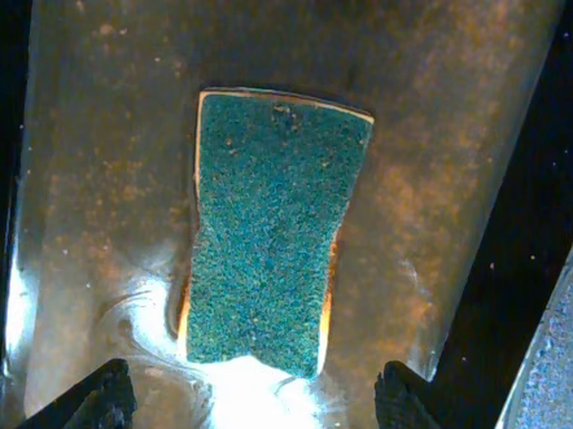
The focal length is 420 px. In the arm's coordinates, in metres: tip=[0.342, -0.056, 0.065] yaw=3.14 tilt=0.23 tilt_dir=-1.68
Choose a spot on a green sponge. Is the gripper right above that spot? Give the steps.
Green sponge: pixel (265, 226)
Going straight down, the gripper lands at: (249, 308)
Offset right in the image ~ 0.005 m
Offset up in the image ~ 0.027 m
Image right, in the arm's axes = (cos(yaw), sin(yaw)) = (cos(3.14), sin(3.14)) = (-1.000, 0.002)
Image up, in the arm's axes = (-sin(yaw), cos(yaw)) = (-0.002, -1.000)
Move = offset right * image right + offset up * image up = 0.005 * (-1.000, 0.002) + 0.027 * (-0.002, -1.000) = (-0.005, -0.027) m
Target = tip + move = (0.342, -0.056) + (-0.005, -0.027) = (0.337, -0.083) m
Distance to move = sqrt((-0.005)**2 + (-0.027)**2) = 0.027 m
Lined up (within 0.02 m)? 0.027 >= 0.02, so no
